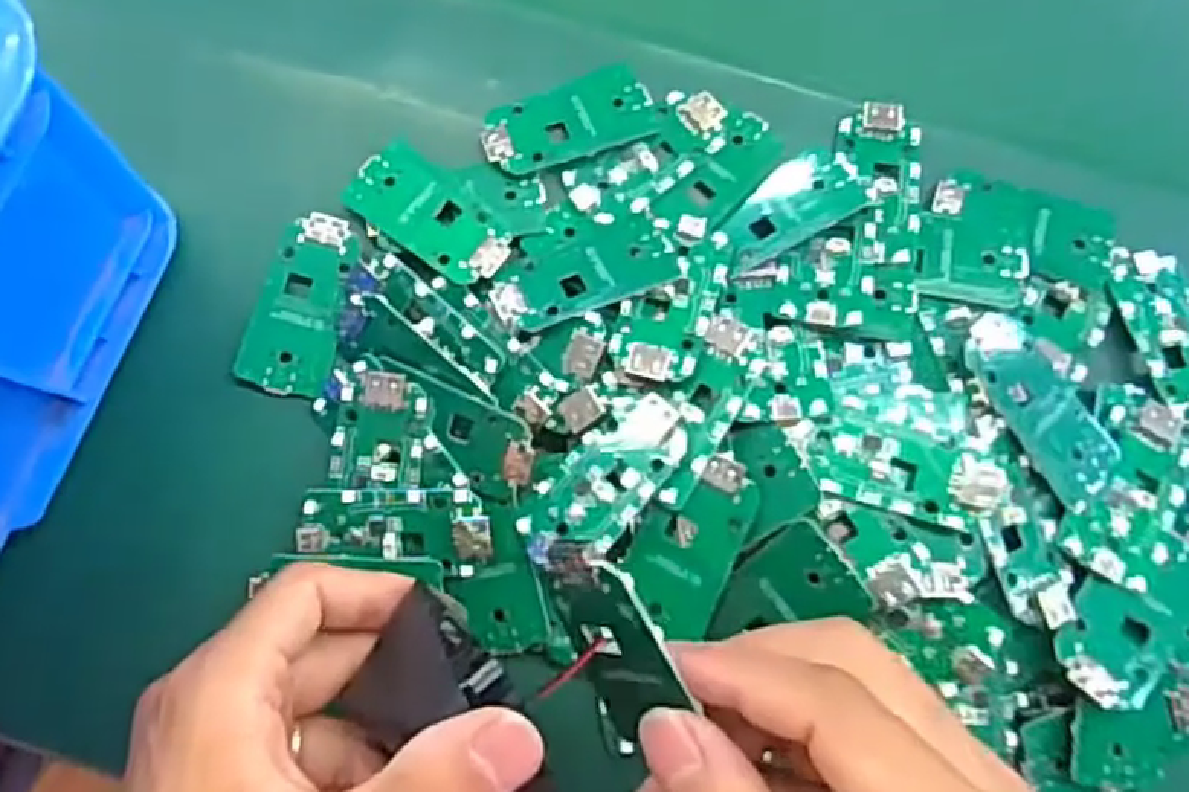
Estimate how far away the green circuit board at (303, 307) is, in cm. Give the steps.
Edges: (334, 216), (273, 396)
Actual size ~ 6.7 cm
Size in the image = sqrt((334 - 273)**2 + (396 - 216)**2) = 190 px
Focal length ~ 1000 px
Depth = focal length * actual size / size in the image = 1000 * 6.7 / 190 = 35.3 cm
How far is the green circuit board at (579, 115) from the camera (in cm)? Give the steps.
Edges: (483, 156), (651, 95)
Actual size ~ 6.6 cm
Size in the image = sqrt((651 - 483)**2 + (156 - 95)**2) = 179 px
Depth = focal length * actual size / size in the image = 1000 * 6.6 / 179 = 36.9 cm
